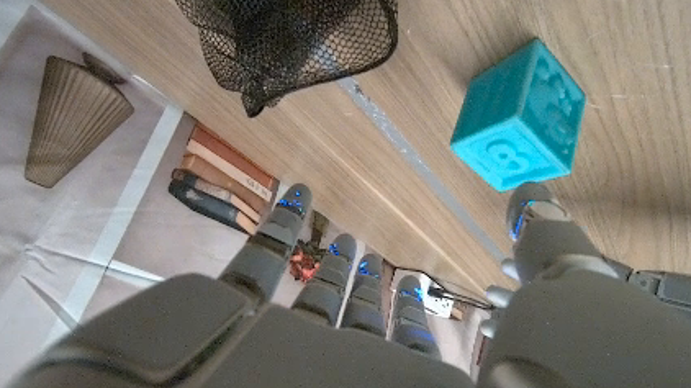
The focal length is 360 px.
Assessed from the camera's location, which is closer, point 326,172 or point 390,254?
point 326,172

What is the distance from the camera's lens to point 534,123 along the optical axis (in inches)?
7.80

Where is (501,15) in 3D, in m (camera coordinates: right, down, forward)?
(0.089, -0.092, 0.210)

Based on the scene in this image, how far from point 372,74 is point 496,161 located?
0.392 ft

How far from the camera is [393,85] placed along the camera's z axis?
29.6cm

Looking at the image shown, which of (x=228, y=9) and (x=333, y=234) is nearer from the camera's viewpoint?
(x=228, y=9)

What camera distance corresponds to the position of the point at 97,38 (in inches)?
16.68

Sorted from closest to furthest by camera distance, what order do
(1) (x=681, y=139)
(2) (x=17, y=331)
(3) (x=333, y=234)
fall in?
(1) (x=681, y=139) < (2) (x=17, y=331) < (3) (x=333, y=234)

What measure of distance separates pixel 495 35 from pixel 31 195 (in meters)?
0.43

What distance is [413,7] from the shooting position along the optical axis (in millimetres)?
232

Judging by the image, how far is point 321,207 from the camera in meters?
0.60

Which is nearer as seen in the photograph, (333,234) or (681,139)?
(681,139)

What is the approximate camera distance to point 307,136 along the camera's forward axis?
424mm

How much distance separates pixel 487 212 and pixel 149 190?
38.9 centimetres

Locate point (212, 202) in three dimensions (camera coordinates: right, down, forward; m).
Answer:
(-0.170, 0.013, 0.496)

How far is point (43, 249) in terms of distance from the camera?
390mm

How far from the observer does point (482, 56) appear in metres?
0.24

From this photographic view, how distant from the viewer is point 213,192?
499 mm

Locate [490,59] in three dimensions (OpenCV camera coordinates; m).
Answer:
(0.094, -0.079, 0.237)

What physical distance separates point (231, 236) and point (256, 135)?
133 mm

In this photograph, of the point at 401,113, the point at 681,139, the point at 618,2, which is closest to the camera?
the point at 618,2

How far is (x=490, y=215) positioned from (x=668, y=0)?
25.6 centimetres
